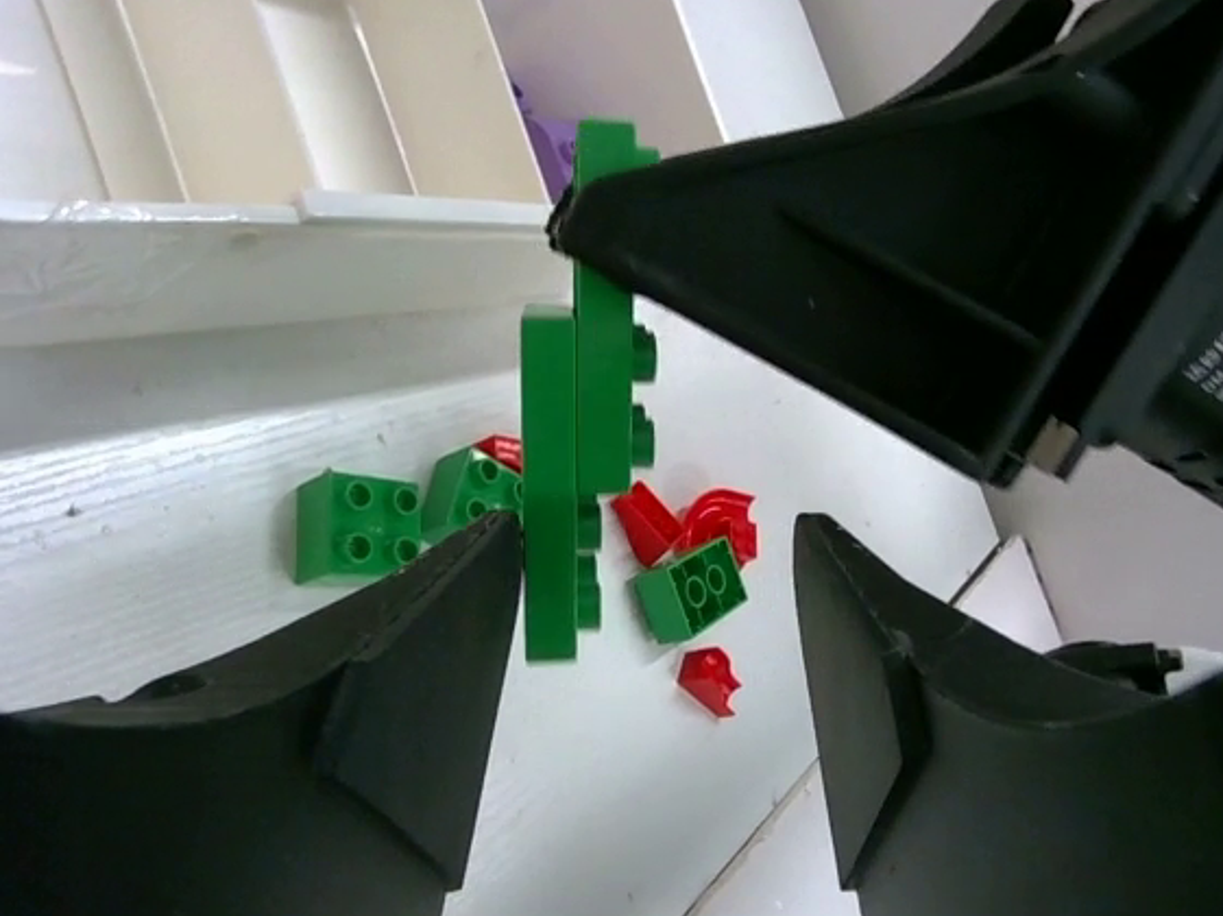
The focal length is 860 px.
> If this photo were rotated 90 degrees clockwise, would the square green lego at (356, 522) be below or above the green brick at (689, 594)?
above
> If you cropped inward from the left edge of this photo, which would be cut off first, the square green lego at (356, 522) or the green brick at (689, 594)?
the square green lego
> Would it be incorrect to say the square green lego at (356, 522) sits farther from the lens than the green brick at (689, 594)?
yes
